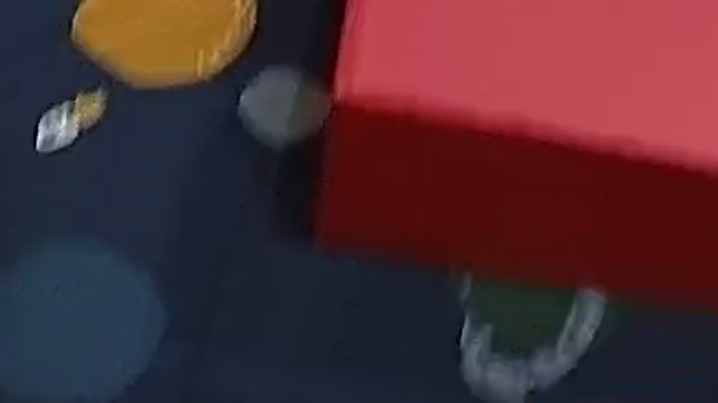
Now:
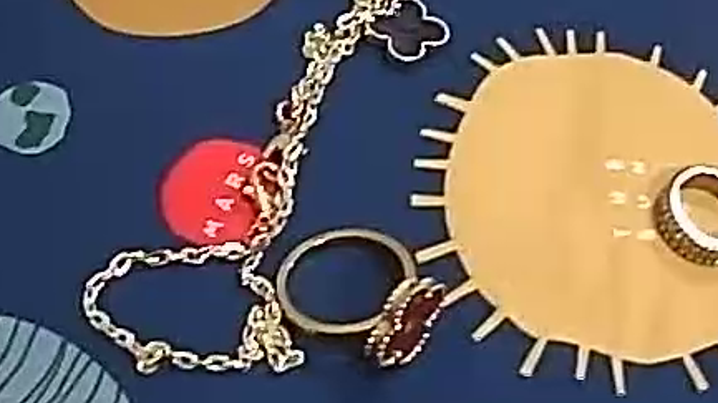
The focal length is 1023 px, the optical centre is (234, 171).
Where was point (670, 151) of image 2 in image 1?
out of view
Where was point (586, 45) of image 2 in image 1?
out of view
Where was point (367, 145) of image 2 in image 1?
out of view
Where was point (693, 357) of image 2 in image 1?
out of view
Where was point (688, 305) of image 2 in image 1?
out of view
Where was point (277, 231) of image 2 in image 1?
out of view
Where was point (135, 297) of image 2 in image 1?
out of view
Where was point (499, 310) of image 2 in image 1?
out of view
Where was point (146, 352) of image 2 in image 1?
out of view
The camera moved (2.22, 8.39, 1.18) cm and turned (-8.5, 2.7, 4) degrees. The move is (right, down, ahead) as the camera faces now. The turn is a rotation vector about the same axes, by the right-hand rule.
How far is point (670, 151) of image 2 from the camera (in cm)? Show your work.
In image 1: out of view, so can't triangulate
Estimated depth ≈ 16.7 cm
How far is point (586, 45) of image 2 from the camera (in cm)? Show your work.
In image 1: out of view, so can't triangulate
Estimated depth ≈ 18.0 cm
